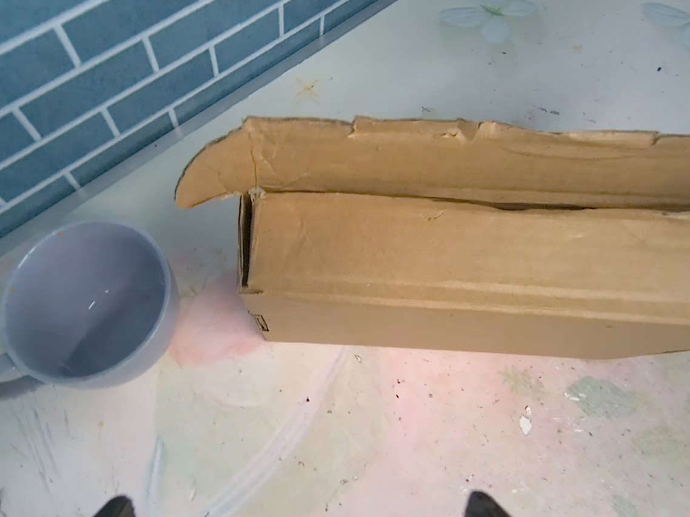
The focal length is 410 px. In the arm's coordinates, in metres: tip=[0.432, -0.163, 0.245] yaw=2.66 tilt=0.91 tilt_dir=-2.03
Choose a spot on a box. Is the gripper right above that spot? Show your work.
Box: pixel (482, 236)
Spot straight below the gripper: (300, 494)
Offset right in the picture ≈ 0.090 m
Offset up in the picture ≈ 0.106 m
Picture right, in the arm's axes = (cos(yaw), sin(yaw)) = (cos(2.66), sin(2.66)) = (-0.886, 0.463)
Picture up, in the arm's axes = (-sin(yaw), cos(yaw)) = (-0.463, -0.886)
Move = offset right · picture right + offset up · picture up = 0.090 · (-0.886, 0.463) + 0.106 · (-0.463, -0.886) = (-0.129, -0.052) m
Target = tip + move = (0.432, -0.163) + (-0.129, -0.052) = (0.303, -0.215) m
Distance to move = √((-0.129)² + (-0.052)²) = 0.139 m
Lined up (within 0.02 m)? 0.139 ≥ 0.02, so no
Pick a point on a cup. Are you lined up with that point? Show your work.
Cup: pixel (90, 305)
Spot straight below the gripper: (300, 494)
Offset right in the picture ≈ -0.183 m
Offset up in the picture ≈ 0.139 m
Picture right, in the arm's axes = (cos(yaw), sin(yaw)) = (cos(2.66), sin(2.66)) = (-0.886, 0.463)
Picture up, in the arm's axes = (-sin(yaw), cos(yaw)) = (-0.463, -0.886)
Move = offset right · picture right + offset up · picture up = -0.183 · (-0.886, 0.463) + 0.139 · (-0.463, -0.886) = (0.098, -0.208) m
Target = tip + move = (0.432, -0.163) + (0.098, -0.208) = (0.530, -0.371) m
Distance to move = √(0.098² + (-0.208)²) = 0.230 m
Lined up (within 0.02 m)? 0.230 ≥ 0.02, so no
